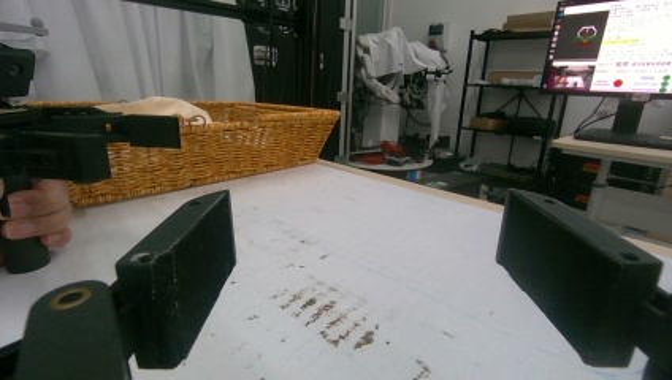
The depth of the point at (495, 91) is 2.907m.
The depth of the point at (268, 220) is 0.337m.
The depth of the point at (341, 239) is 0.301m.
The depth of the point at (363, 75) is 2.618m.
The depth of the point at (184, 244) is 0.075m.
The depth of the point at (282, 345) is 0.179m.
